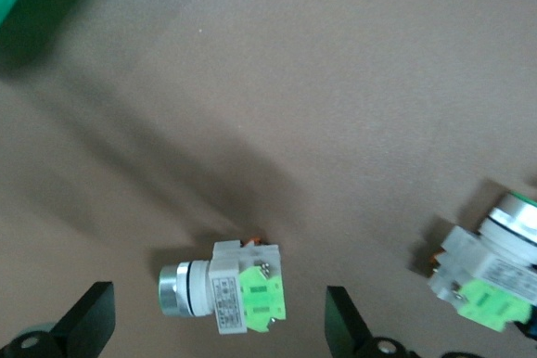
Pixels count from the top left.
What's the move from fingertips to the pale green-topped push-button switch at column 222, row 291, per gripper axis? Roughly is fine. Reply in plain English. My fingers reach the pale green-topped push-button switch at column 222, row 291 once I move 0 mm to the right, 3 mm up and 9 mm forward.
